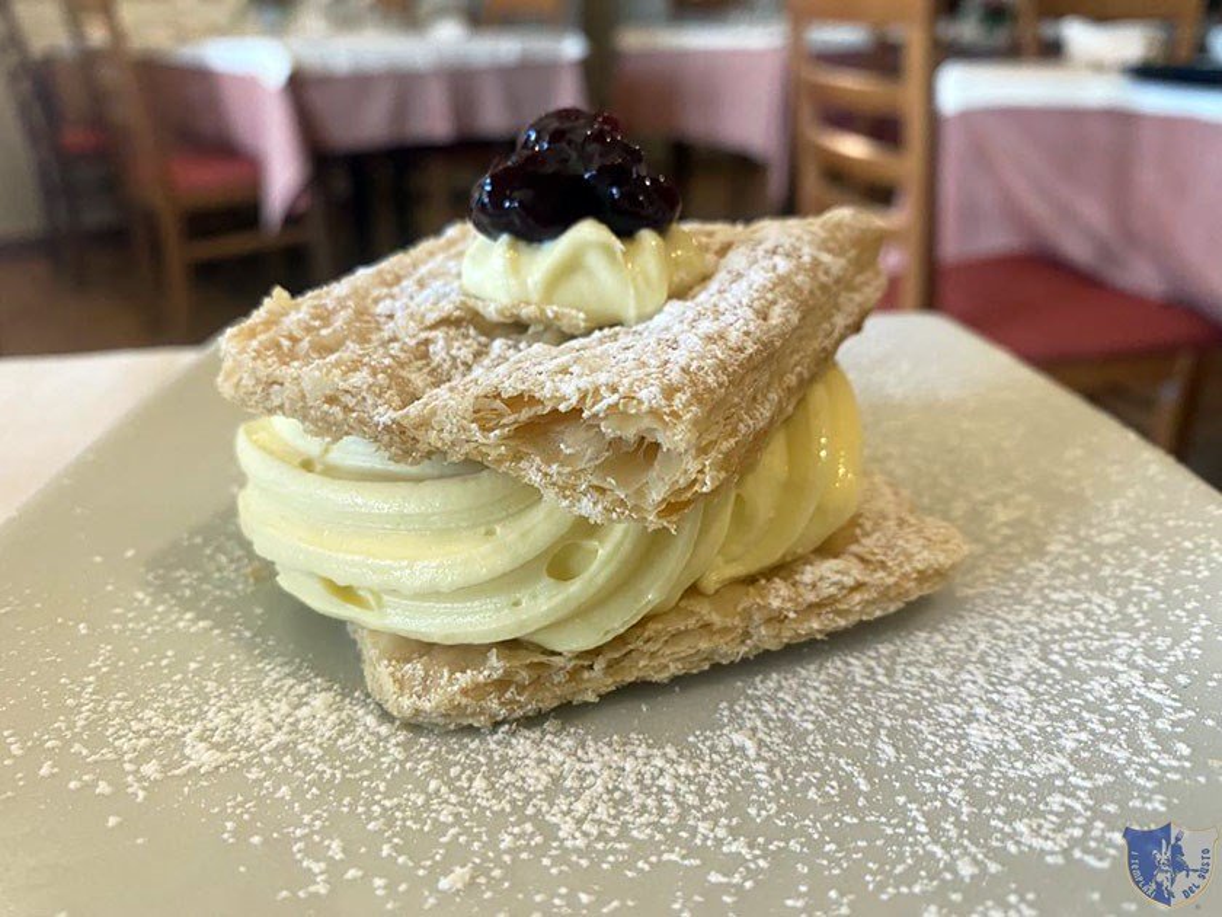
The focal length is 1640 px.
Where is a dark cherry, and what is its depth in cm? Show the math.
Location: (572, 181)
Opposite edges: (474, 187), (664, 176)
Span in the image = √((664 - 474)² + (187 - 176)²) = 190 px
Physical span ≈ 2.7 cm
Distance from the camera = focal length × physical span / span in the image = 1640 × 2.7 / 190 = 23.3 cm
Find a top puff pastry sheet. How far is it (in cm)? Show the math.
Location: (568, 384)
Opposite edges: (224, 390), (859, 326)
Span in the image = √((859 - 224)² + (390 - 326)²) = 638 px
Physical span ≈ 8.3 cm
Distance from the camera = focal length × physical span / span in the image = 1640 × 8.3 / 638 = 21.3 cm
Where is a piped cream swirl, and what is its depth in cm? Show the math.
Location: (525, 537)
Opposite edges: (255, 546), (853, 511)
Span in the image = √((853 - 255)² + (546 - 511)²) = 599 px
Physical span ≈ 8.2 cm
Distance from the camera = focal length × physical span / span in the image = 1640 × 8.2 / 599 = 22.5 cm
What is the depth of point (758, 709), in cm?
21.1
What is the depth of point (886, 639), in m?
0.23
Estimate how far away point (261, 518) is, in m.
0.24
